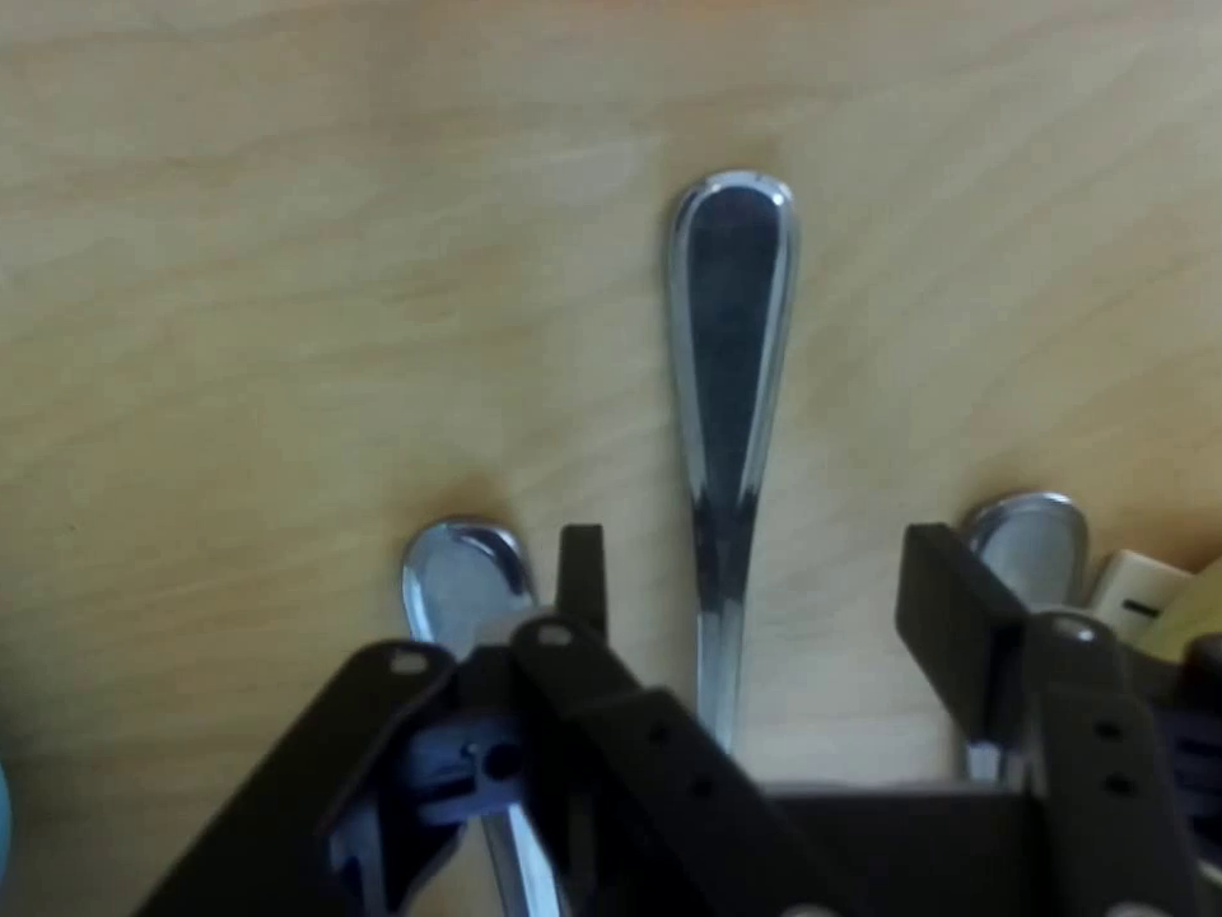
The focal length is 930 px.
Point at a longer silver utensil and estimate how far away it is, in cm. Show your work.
Pixel: (732, 243)
Endpoints: (697, 640), (740, 171)
Apparent span = sqrt((740 - 697)**2 + (640 - 171)**2) = 471 px
Actual span ~ 8.9 cm
Depth = focal length * actual span / apparent span = 930 * 8.9 / 471 = 17.6 cm
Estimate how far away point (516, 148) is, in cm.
16.4
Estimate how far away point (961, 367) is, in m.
0.173
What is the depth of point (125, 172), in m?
0.165
